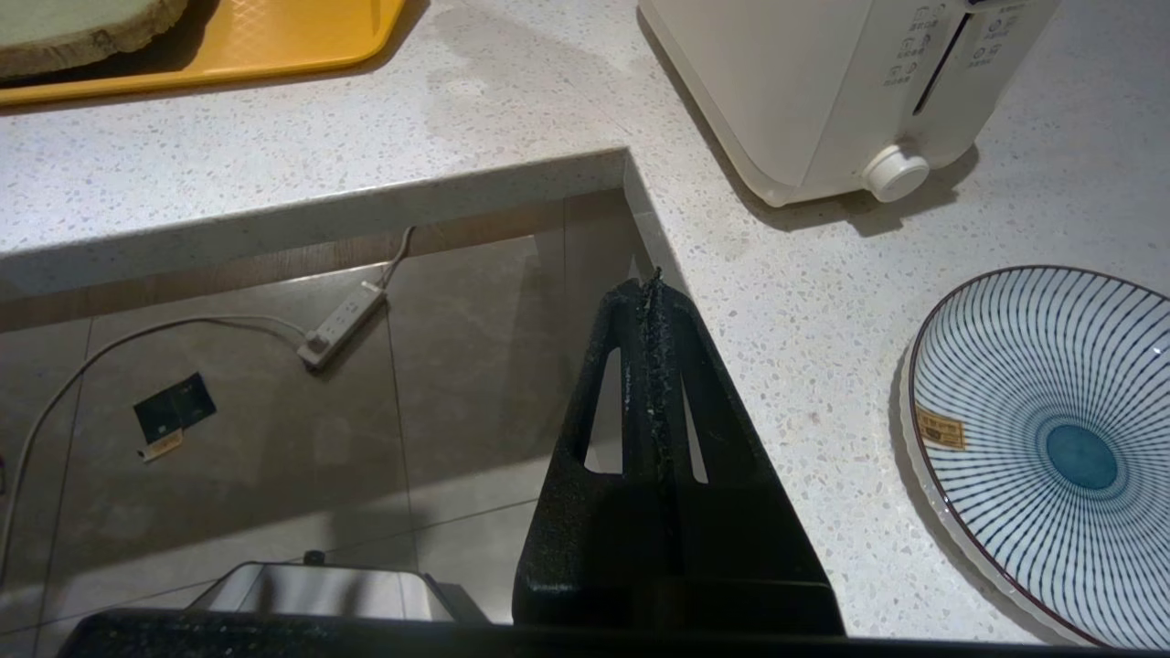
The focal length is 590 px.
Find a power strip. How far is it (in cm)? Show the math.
Location: (331, 334)
Edge pixels: (304, 363), (374, 285)
Size in the image = √((374 - 304)² + (363 - 285)²) = 105 px
Actual size ≈ 21.9 cm
Depth = focal length · actual size / size in the image = 590 · 21.9 / 105 = 123.1 cm
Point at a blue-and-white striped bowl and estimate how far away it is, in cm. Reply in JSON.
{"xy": [1037, 364], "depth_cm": 29.4}
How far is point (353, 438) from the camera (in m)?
1.152
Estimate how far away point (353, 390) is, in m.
1.200
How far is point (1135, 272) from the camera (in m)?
0.339
